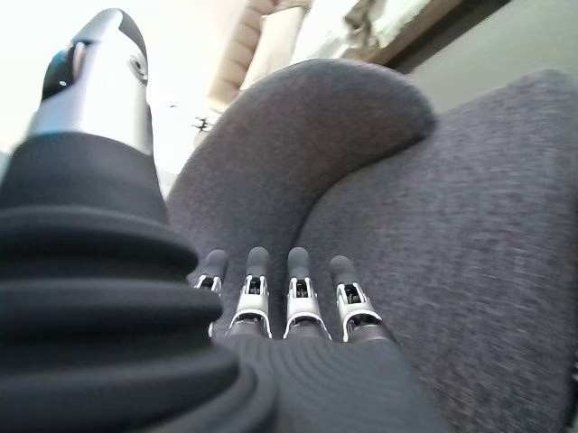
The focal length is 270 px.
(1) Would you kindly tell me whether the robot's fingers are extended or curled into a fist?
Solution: The robot's fingers are extended rather than curled into a fist.
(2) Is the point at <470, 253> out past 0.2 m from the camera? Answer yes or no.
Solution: Yes
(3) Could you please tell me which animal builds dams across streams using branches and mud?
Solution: The beaver.
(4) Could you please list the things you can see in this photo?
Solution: I can see a robotic hand, grey upholstered furniture, and some blurry beige items in the background.
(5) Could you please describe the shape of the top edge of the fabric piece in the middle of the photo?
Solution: Its top edge is smoothly curved and rounded.
